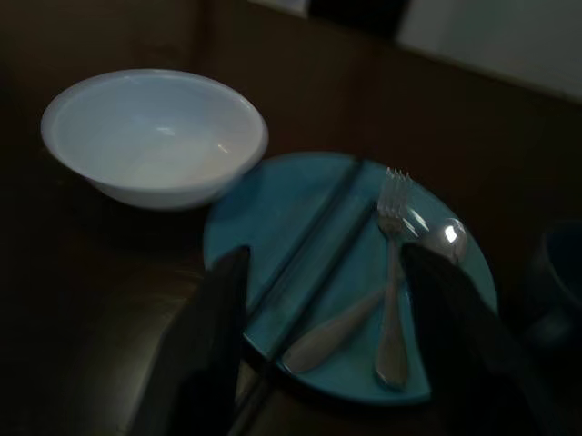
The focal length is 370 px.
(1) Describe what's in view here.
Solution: A dimly lit dark tabletop holds a white bowl and a round blue plate with a fork, a spoon and two thin dark sticks lying on it. A dark blue vessel is partly visible at the right edge. Two dark gripper fingers reach in from the bottom.
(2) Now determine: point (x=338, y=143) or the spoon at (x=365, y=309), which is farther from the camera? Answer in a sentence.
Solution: The more distant is point (x=338, y=143).
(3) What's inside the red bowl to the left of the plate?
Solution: The bowl there is white, not red, and it looks empty.
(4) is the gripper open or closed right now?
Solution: It's open, with a clear gap between the fingers.
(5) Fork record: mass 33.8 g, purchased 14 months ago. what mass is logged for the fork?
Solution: The fork's logged mass is 33.8 g.
